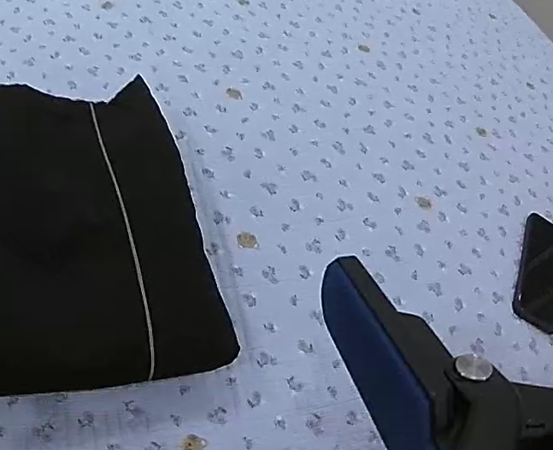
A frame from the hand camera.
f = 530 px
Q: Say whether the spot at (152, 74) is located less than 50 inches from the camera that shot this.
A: yep
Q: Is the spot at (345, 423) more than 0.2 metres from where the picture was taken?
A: yep
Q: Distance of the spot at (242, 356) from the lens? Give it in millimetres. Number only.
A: 430
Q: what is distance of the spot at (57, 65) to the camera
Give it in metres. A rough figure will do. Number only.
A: 0.57
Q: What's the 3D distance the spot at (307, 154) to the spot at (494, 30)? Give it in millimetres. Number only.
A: 614
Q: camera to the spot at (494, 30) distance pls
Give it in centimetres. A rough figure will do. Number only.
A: 94
